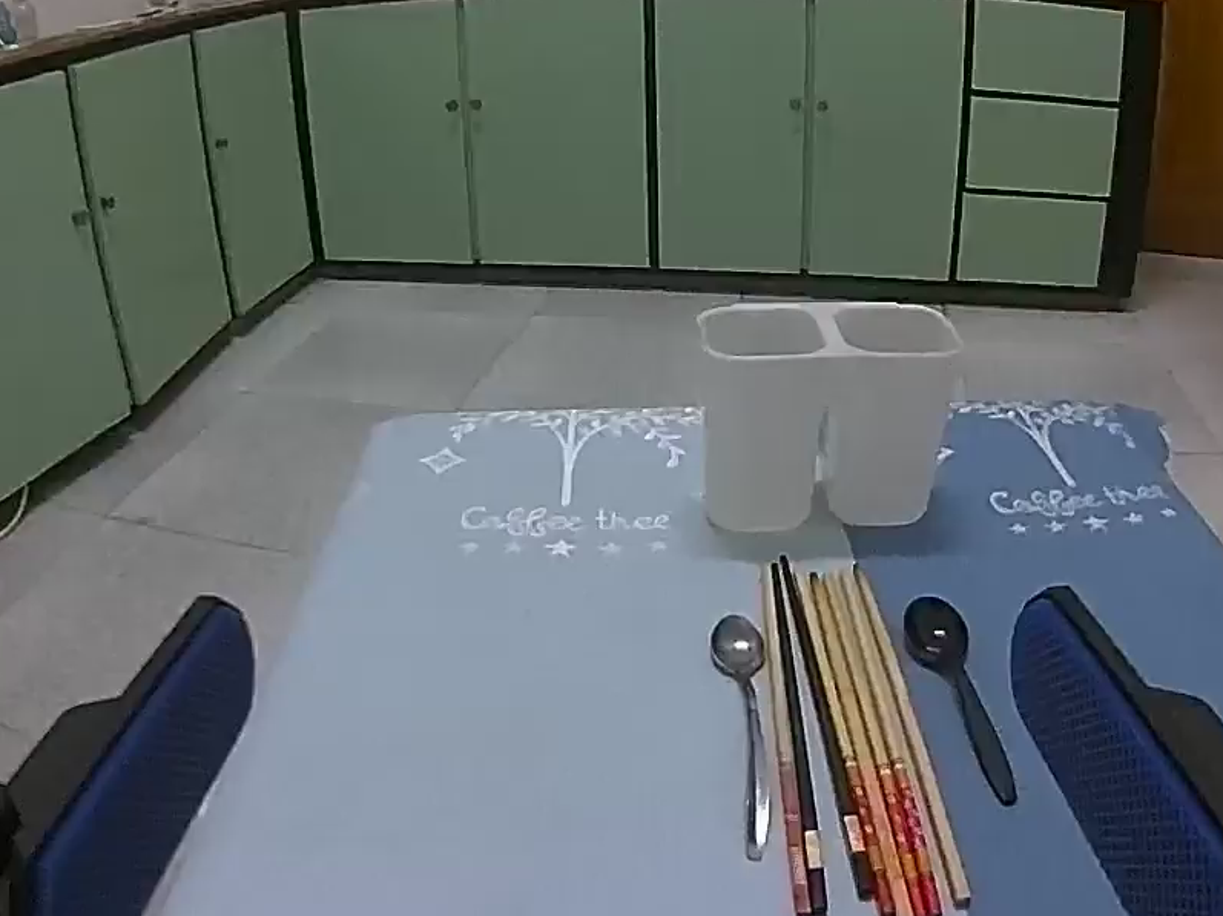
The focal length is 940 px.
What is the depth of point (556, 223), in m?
2.348
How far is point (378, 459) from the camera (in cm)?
65.4
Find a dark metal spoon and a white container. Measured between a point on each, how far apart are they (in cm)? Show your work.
Dark metal spoon: at (935, 629), depth: about 46.1 cm
White container: at (738, 381), depth: about 52.3 cm
Gap in the image plane: about 16.4 cm
Depth gap = 52.3 - 46.1 = 6.2 cm
Distance = sqrt(gap in the image plane^2 + depth gap^2) = sqrt(16.4^2 + 6.2^2) = 17.5 cm
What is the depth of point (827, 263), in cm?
225.0
